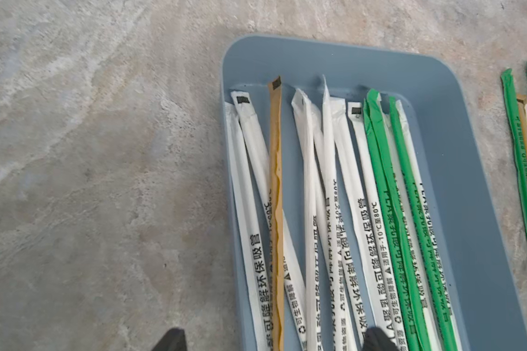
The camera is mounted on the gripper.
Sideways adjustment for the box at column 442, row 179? About 12.9 centimetres to the right, I think.
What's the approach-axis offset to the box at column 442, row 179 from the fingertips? 14.9 centimetres more.
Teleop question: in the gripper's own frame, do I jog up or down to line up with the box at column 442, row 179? Move down.
